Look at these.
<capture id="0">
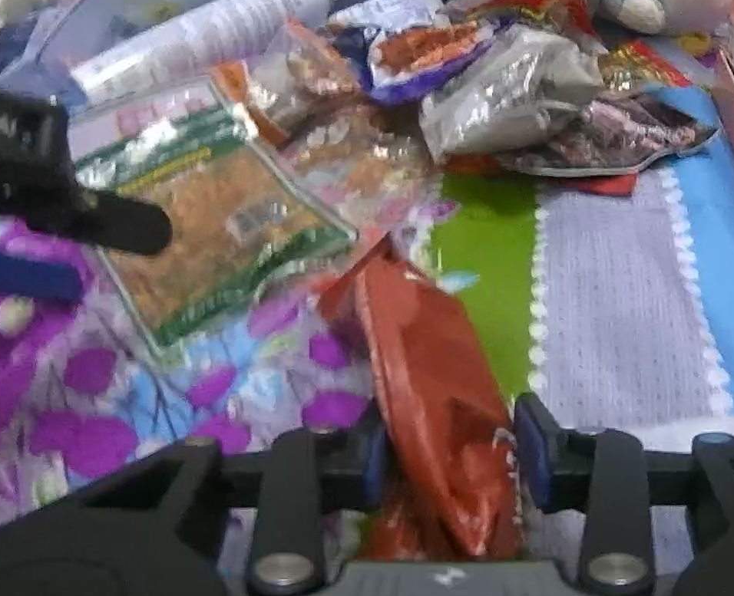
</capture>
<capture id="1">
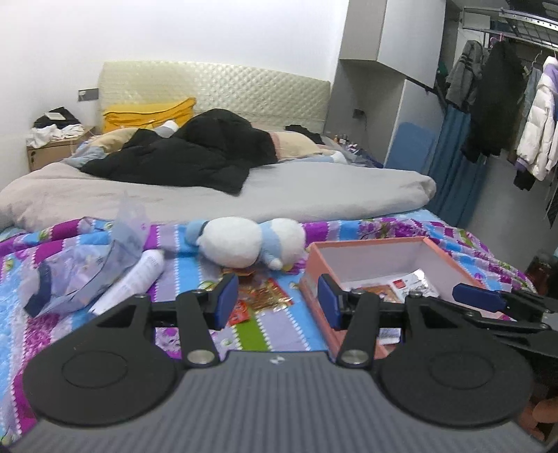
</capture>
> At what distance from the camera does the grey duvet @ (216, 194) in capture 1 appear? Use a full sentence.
The camera sees the grey duvet @ (216, 194) in capture 1 at a depth of 763 millimetres.
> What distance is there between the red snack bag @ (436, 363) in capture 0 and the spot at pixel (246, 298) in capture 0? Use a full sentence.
As the crow flies, the red snack bag @ (436, 363) in capture 0 to the spot at pixel (246, 298) in capture 0 is 107 millimetres.
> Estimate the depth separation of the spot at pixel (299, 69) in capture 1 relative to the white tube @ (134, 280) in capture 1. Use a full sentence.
The distance from the camera to the spot at pixel (299, 69) in capture 1 exceeds that to the white tube @ (134, 280) in capture 1 by 1478 millimetres.
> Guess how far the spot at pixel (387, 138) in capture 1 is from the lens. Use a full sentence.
The distance between the camera and the spot at pixel (387, 138) in capture 1 comes out to 2012 millimetres.
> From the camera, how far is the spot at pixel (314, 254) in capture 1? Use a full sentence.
The camera is separated from the spot at pixel (314, 254) in capture 1 by 486 millimetres.
